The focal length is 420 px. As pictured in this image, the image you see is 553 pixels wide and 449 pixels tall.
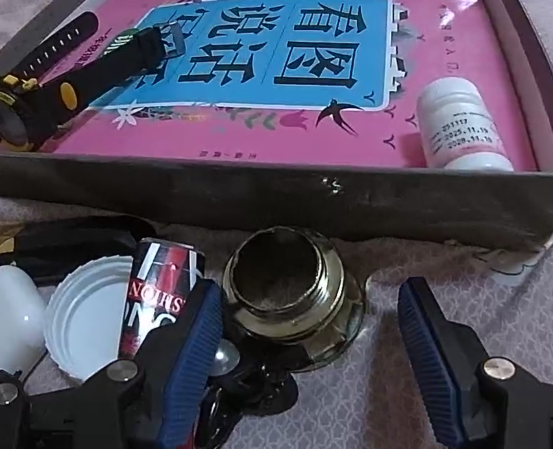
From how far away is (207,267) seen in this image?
0.148 metres

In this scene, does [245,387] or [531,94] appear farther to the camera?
[531,94]

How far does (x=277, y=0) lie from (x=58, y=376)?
0.238m

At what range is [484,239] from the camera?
0.419 ft

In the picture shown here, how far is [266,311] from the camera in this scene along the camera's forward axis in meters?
0.112

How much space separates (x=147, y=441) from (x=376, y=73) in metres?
0.173

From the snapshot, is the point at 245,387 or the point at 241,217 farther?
the point at 241,217

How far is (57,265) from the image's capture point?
0.500ft

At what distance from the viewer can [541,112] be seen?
0.427 ft

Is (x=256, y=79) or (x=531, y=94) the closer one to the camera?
(x=531, y=94)

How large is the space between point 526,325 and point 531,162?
2.42 inches

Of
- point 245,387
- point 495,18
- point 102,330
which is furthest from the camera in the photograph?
point 495,18

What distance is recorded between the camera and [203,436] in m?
0.110

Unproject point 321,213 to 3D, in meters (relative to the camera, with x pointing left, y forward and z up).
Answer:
(-0.014, 0.131, 0.003)

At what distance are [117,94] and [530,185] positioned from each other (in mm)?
198

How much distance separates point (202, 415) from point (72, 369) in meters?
0.046

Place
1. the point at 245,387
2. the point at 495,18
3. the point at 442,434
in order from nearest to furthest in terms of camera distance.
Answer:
1. the point at 442,434
2. the point at 245,387
3. the point at 495,18

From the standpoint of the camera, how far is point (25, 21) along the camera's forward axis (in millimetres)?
309

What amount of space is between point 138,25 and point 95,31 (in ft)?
0.123

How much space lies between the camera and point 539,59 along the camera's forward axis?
13.4 centimetres

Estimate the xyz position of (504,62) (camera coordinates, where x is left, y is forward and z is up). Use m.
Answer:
(-0.110, 0.171, 0.077)

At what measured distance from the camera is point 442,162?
0.387 feet

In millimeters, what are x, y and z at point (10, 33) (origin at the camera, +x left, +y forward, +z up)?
(242, 291, 159)
